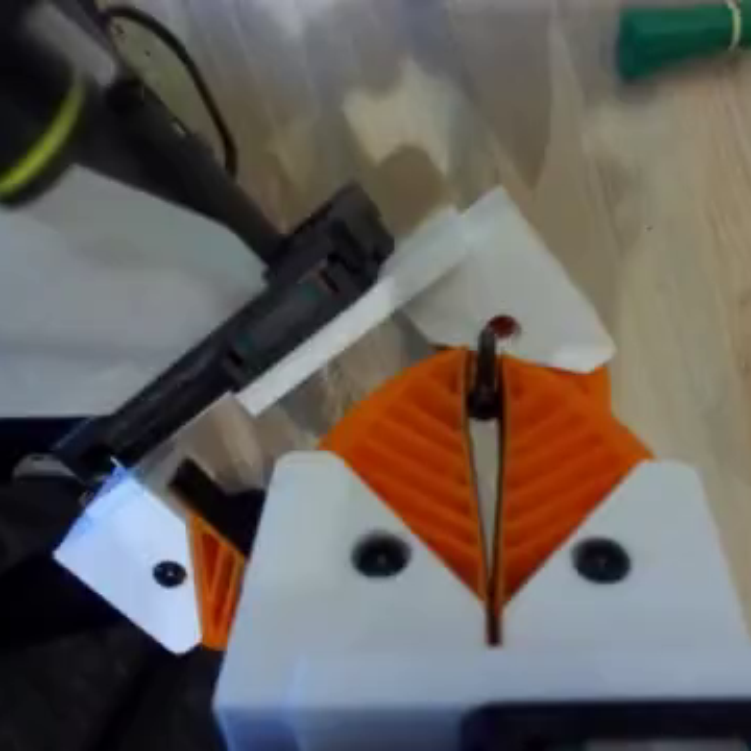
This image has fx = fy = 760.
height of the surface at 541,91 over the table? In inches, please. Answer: 0.0
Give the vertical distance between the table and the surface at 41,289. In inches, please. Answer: 9.5
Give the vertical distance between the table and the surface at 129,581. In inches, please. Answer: 7.3
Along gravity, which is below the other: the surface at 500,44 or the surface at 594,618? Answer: surface at 500,44
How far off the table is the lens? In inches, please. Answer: 14.9
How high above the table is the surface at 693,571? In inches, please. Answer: 12.0
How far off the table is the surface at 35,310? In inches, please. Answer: 9.4
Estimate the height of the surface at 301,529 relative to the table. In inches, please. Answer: 11.7
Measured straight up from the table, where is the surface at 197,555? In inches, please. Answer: 7.1
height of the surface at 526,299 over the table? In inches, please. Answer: 7.0
